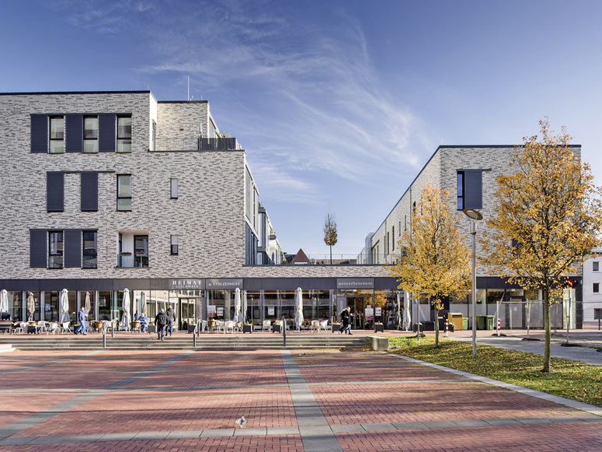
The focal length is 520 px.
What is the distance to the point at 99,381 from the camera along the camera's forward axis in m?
14.0

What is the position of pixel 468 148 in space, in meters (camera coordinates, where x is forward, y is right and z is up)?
(36.02, 11.58, 5.33)

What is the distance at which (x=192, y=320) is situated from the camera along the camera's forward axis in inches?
1423

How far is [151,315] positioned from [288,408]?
93.5 feet

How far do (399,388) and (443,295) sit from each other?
12.4 m

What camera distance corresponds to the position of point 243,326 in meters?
32.7

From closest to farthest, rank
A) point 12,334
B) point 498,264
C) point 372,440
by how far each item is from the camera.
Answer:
point 372,440 → point 498,264 → point 12,334

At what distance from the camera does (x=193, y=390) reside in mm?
12233

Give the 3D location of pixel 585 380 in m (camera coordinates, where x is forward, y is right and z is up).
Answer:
(12.39, 6.76, -3.66)

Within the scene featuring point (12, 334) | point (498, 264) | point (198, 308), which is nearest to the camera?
point (498, 264)

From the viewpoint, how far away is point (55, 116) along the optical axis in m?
36.7

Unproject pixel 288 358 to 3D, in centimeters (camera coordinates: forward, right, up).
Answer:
(2021, -49, -516)

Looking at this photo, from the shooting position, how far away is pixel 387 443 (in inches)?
285

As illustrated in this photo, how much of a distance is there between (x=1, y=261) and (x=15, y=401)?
29.1 metres

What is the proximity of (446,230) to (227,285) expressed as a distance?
57.9ft

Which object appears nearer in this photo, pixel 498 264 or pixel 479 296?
pixel 498 264

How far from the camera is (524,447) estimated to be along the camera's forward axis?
6897mm

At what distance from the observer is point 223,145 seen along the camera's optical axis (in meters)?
39.6

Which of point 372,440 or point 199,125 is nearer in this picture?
point 372,440

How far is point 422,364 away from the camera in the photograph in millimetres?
17149

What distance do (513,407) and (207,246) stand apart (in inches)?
1137

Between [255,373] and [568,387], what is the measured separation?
8220mm

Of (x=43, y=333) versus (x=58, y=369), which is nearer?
(x=58, y=369)
